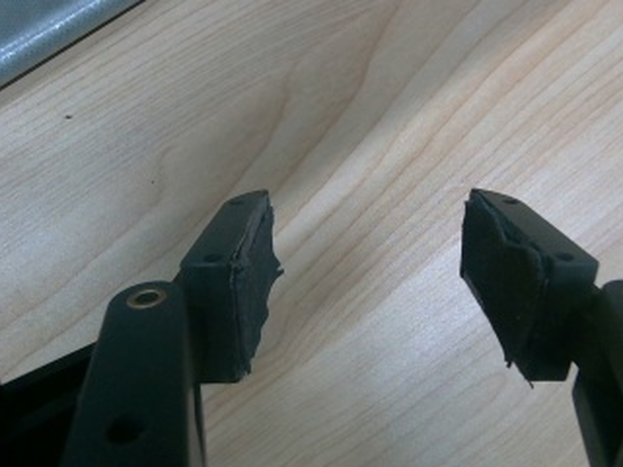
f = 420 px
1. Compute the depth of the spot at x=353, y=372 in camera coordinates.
I'd estimate 14.3 cm.
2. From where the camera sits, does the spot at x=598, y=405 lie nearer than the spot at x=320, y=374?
yes
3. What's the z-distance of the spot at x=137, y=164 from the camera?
Around 14.5 cm.
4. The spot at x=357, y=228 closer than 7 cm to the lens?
no
